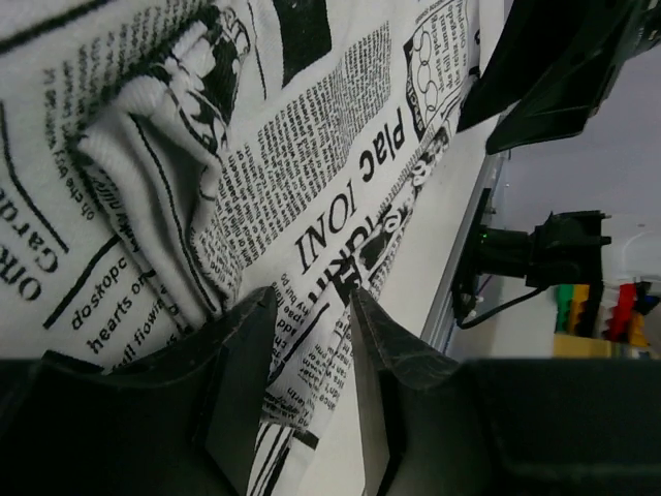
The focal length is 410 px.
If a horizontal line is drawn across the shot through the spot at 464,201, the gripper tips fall below it.
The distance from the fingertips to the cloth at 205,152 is 7.5 cm.
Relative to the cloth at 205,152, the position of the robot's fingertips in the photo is lower.
